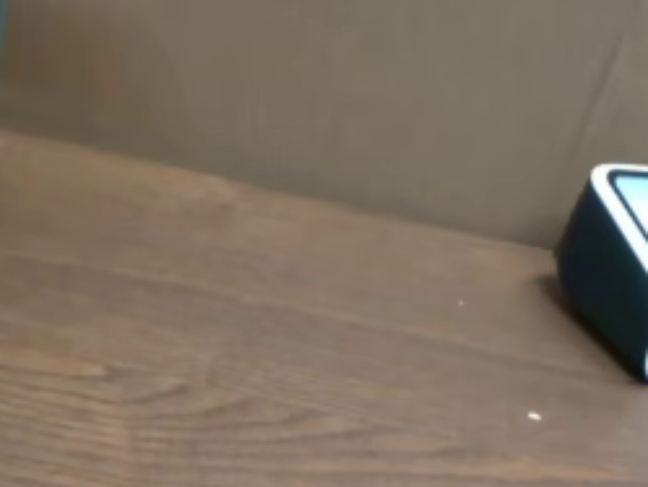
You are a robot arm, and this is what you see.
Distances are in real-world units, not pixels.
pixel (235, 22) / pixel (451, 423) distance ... 0.320 m
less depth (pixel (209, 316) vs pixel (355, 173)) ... pixel (209, 316)
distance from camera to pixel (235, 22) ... 0.587 m
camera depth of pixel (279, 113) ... 0.612 m
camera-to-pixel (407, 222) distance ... 0.626 m
